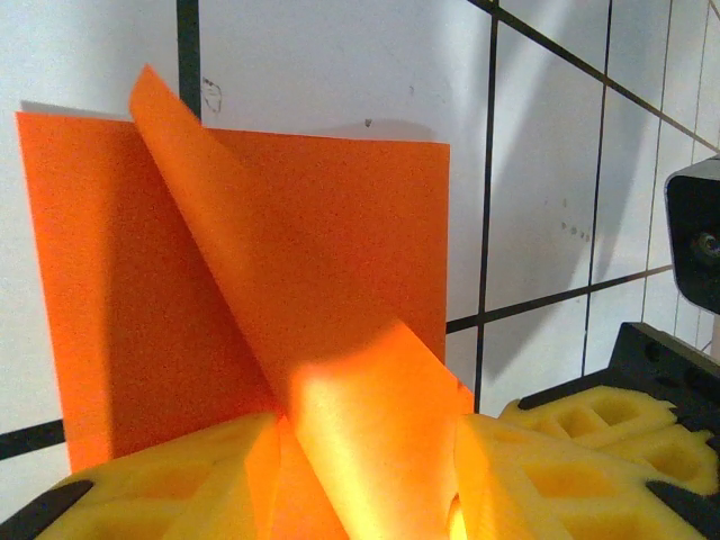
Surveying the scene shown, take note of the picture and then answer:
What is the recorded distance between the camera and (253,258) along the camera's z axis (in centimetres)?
7.8

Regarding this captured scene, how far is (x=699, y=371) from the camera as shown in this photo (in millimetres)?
131

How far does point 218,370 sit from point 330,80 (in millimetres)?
67

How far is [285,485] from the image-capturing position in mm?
101

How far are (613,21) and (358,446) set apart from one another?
0.229m

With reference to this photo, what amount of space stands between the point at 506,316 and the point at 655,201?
195mm

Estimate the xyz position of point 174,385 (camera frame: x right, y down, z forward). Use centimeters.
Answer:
(-3.4, 2.1, 8.2)

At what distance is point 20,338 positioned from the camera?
0.065 metres

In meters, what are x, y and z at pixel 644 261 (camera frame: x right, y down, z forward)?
(0.183, -0.007, 0.283)

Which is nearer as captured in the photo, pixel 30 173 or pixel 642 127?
pixel 30 173

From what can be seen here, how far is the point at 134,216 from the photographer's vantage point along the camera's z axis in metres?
0.074

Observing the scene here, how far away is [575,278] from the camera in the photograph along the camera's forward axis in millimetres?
207

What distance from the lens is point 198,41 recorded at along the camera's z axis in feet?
0.257

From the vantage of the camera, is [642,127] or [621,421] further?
[642,127]

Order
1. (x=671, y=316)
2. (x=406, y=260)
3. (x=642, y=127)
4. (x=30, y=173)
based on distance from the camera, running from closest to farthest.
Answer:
(x=30, y=173) < (x=406, y=260) < (x=642, y=127) < (x=671, y=316)

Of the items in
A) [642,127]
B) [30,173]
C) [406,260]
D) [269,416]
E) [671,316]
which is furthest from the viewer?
[671,316]

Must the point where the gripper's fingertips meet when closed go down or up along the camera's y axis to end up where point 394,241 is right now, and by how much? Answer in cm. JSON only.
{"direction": "up", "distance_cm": 4.2}

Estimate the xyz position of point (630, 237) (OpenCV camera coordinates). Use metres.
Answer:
(0.159, -0.020, 0.258)

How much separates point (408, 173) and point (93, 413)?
0.088 m

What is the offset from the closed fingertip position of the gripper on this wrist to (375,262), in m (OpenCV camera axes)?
(0.003, -0.037, 0.019)

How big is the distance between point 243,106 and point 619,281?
241mm

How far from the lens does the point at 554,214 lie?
7.23 inches

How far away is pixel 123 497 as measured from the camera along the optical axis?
6.1 centimetres

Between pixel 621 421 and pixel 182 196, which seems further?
pixel 621 421

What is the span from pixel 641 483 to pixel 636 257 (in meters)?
0.247

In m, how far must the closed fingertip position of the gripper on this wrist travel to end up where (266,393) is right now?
0.023

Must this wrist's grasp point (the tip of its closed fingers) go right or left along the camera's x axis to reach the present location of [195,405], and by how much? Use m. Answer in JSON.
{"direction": "left", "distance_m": 0.033}
